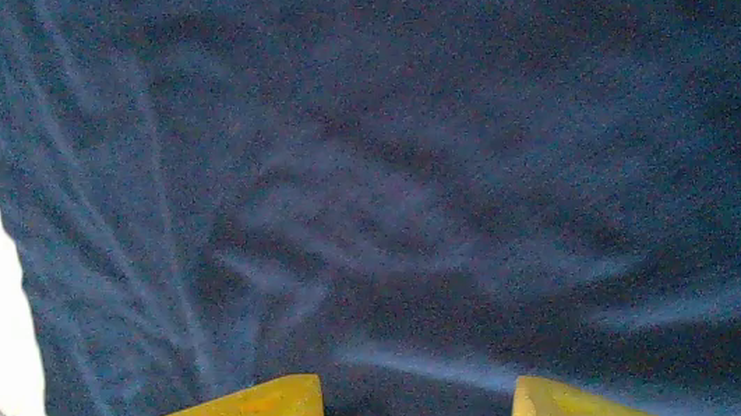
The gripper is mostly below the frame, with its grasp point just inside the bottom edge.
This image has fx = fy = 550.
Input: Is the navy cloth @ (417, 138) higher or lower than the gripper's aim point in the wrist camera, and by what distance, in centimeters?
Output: It's 2.3 cm up.
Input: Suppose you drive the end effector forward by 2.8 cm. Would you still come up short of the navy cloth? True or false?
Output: True.
